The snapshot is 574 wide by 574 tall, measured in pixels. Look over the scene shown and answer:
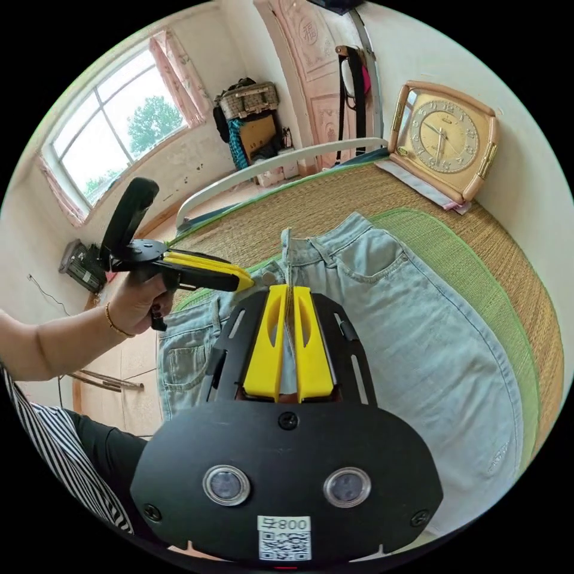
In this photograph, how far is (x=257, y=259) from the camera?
0.261m

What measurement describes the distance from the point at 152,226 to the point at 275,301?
2259 millimetres

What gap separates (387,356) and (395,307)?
5.7 cm

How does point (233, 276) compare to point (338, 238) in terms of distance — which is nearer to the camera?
point (233, 276)

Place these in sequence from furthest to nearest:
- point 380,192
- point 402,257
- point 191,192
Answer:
point 191,192 → point 380,192 → point 402,257

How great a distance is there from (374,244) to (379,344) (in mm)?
125

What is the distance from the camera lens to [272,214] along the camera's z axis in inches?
12.27

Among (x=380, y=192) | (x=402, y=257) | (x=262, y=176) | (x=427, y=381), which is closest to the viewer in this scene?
(x=427, y=381)

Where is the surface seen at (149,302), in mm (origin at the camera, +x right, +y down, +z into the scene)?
(-150, 14, 141)

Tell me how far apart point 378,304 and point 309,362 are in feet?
0.472

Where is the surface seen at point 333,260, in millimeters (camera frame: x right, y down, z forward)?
(56, -37, 209)

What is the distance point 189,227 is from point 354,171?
1.429ft

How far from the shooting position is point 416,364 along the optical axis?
13.5 centimetres

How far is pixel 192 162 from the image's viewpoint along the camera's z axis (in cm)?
129.3

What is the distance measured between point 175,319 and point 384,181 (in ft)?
1.633

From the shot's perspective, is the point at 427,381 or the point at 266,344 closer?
the point at 266,344

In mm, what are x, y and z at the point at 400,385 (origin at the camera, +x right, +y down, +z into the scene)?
(111, 97, 130)

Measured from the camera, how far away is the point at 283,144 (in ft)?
3.394

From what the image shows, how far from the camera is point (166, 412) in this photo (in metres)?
0.148

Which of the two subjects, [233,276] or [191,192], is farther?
[191,192]

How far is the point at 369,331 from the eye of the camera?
0.166 meters

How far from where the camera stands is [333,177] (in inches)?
13.42

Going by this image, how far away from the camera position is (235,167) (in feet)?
4.854
